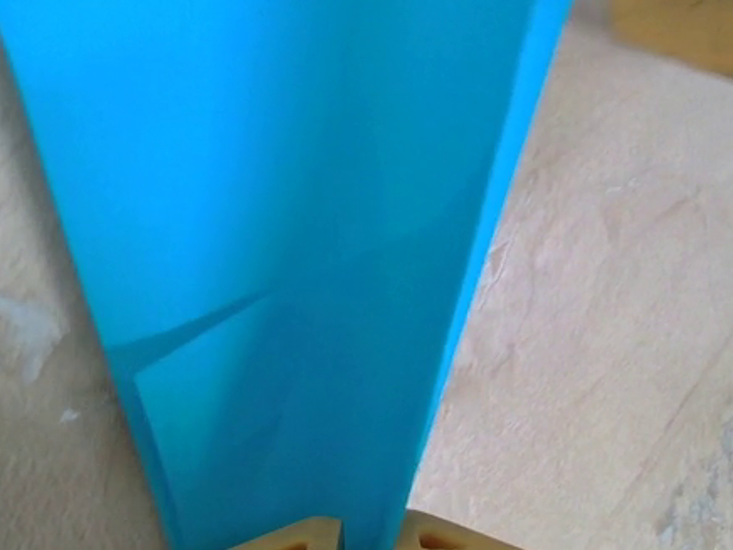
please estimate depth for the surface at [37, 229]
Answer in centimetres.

7.5 centimetres

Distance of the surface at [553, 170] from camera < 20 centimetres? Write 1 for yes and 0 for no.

1

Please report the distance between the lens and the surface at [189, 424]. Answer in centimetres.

8.6 centimetres

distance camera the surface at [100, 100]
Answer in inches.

3.2 inches

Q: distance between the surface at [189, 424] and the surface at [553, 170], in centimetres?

9.4 centimetres

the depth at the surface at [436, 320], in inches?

4.2 inches

